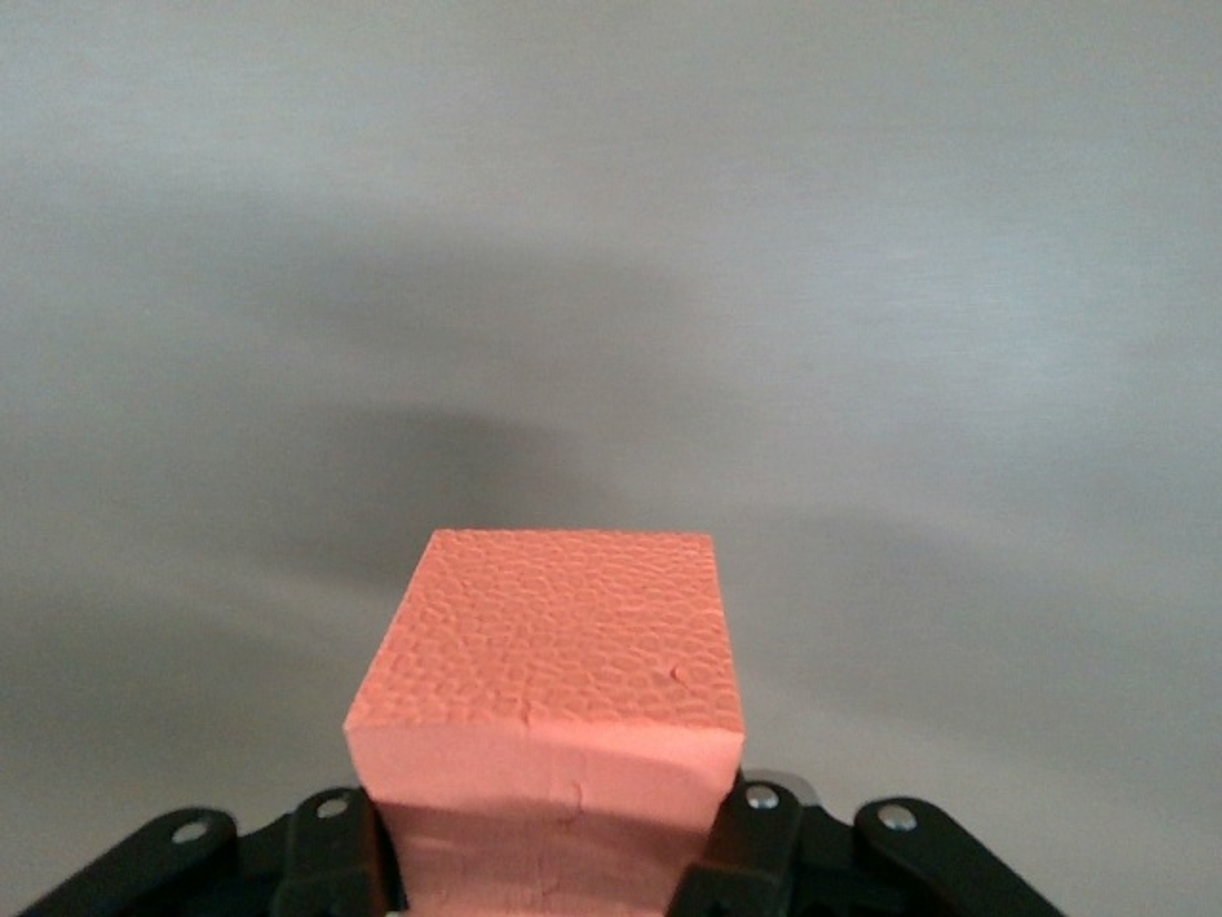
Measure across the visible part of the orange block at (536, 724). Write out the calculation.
True span ≈ 6.0 cm
Endpoints: (346, 724), (741, 724)
Span in pixels = 741 - 346 = 395 px
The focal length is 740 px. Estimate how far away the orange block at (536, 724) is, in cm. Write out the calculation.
Depth = focal length × true span / span in pixels = 740 × 6.0 / 395 = 11.2 cm
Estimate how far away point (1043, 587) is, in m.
0.282
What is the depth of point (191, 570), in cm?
31.1
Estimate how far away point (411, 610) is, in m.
0.136
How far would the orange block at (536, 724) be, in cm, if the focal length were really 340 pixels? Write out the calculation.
Depth = focal length × true span / span in pixels = 340 × 6.0 / 395 = 5.2 cm
